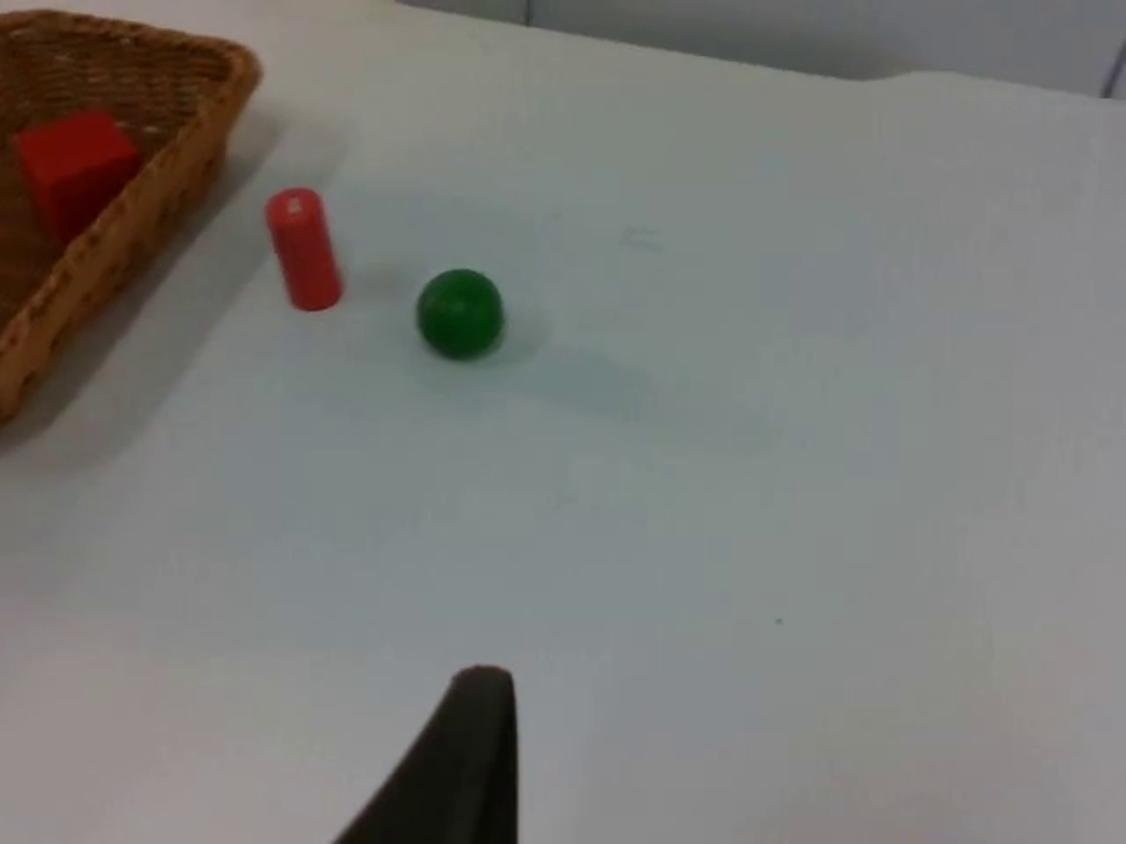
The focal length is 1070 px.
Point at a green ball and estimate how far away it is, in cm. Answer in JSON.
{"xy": [460, 308], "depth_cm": 53.2}
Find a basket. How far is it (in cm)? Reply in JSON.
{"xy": [173, 88], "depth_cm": 66.4}
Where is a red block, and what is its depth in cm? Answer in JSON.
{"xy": [80, 159], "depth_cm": 57.5}
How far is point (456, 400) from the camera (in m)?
0.540
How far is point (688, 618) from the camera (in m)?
0.454
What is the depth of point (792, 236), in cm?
61.7
